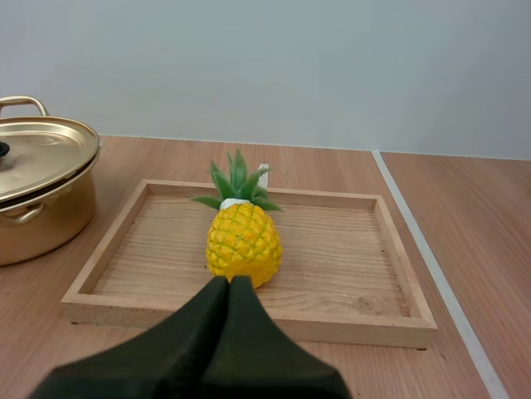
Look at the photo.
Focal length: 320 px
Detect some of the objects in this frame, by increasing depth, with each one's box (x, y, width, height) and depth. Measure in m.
1. yellow toy pineapple: [192, 150, 91, 138]; 0.221 m
2. gold metal pot: [0, 96, 100, 169]; 0.245 m
3. wooden tray: [62, 180, 374, 168]; 0.273 m
4. gold pot lid: [0, 96, 100, 107]; 0.288 m

